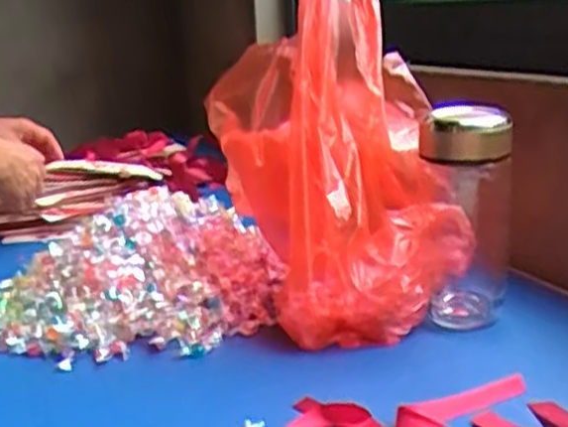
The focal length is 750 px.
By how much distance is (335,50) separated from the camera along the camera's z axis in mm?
679

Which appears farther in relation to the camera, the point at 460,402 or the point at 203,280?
the point at 203,280

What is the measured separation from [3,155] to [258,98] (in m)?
0.40

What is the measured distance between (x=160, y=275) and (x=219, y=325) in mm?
80

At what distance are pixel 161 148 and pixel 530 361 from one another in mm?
890

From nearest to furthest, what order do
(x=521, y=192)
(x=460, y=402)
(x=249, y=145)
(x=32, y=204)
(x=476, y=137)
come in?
(x=460, y=402), (x=476, y=137), (x=249, y=145), (x=521, y=192), (x=32, y=204)

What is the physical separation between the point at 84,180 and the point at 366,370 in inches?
22.81

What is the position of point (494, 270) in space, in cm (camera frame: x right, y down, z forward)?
(19.0, 5.2, 68.4)

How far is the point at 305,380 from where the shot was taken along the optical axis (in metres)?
0.67

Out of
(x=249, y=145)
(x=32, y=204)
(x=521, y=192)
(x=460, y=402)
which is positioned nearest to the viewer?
(x=460, y=402)

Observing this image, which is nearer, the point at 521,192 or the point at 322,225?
the point at 322,225

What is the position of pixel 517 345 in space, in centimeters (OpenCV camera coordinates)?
(20.9, 11.8, 67.7)

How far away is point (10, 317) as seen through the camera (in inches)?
28.80

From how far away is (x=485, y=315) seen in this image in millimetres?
674

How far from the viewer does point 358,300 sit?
2.048 feet

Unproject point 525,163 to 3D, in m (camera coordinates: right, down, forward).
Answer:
(0.242, -0.050, 0.758)

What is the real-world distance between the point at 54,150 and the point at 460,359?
0.74 m

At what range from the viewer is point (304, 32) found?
2.254 ft

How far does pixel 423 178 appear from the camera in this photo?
69.2cm

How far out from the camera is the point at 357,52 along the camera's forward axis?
67.4cm

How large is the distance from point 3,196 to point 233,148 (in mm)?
425

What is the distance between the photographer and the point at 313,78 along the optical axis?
674 millimetres

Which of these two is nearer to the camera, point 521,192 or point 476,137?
point 476,137
